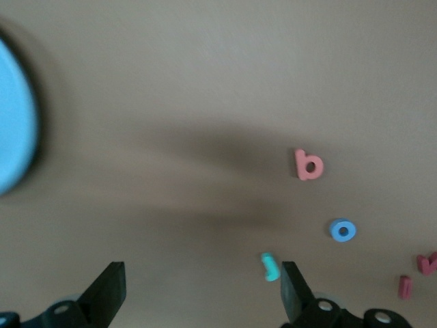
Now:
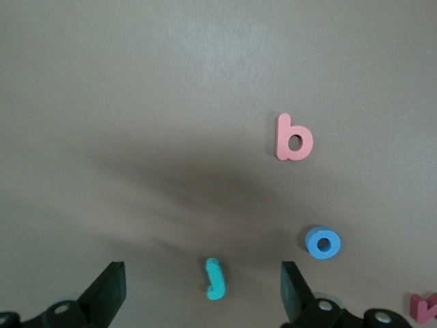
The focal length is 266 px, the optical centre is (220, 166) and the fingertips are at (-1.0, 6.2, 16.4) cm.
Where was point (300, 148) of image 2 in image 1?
[315, 171]
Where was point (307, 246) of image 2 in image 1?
[331, 233]
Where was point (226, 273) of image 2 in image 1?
[277, 261]
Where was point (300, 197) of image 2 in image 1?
[321, 202]
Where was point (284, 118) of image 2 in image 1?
[300, 152]
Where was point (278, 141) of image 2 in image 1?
[297, 167]
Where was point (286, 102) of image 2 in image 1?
[300, 140]
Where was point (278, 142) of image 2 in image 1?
[298, 168]
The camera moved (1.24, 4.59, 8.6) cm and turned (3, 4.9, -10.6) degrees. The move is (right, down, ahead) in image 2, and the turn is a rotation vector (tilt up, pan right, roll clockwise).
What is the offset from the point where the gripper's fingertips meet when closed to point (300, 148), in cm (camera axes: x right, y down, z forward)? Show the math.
Same point in image 1: (315, 171)
Lens distortion: small
Corrected for the turn = (315, 171) rotated by (-3, -4.9, 10.6) degrees = (287, 200)
Parallax in y = 200 - 148 = 52 px
Pixels from centre = 200 - 166 = 34 px
Depth = (focal length × move down - pixels from centre × move ahead) / parallax = (266 × 4.59 - 34 × 8.6) / 52 = (1220.94 - 292.4) / 52 = 928.54 / 52 = 17.9 cm
Right of the camera = (x - centre x) × depth / focal length = (300 - 220) × 17.9 / 266 = 5.4 cm
Down from the camera = (y - centre y) × depth / focal length = (148 - 166) × 17.9 / 266 = -1.2 cm
Offset = (right, down, depth) - fingertips = (5.4, -1.2, 17.9) - (-1.0, 6.2, 16.4) = (6.4, -7.4, 1.5) cm
Would closing now pinch that exact spot? no
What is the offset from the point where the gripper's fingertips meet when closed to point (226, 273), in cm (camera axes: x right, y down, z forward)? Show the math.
Same point in image 1: (277, 261)
Lens distortion: small
Corrected for the turn = (277, 261) rotated by (-3, -4.9, 10.6) degrees = (235, 283)
Parallax in y = 283 - 273 = 10 px
Pixels from centre = 283 - 166 = 117 px
Depth = (focal length × move down - pixels from centre × move ahead) / parallax = (266 × 4.59 - 117 × 8.6) / 10 = (1220.94 - 1006.2) / 10 = 214.74 / 10 = 21.5 cm
Right of the camera = (x - centre x) × depth / focal length = (226 - 220) × 21.5 / 266 = 0.5 cm
Down from the camera = (y - centre y) × depth / focal length = (273 - 166) × 21.5 / 266 = 8.6 cm
Offset = (right, down, depth) - fingertips = (0.5, 8.6, 21.5) - (-1.0, 6.2, 16.4) = (1.5, 2.4, 5.1) cm
Would closing now pinch that exact spot? no
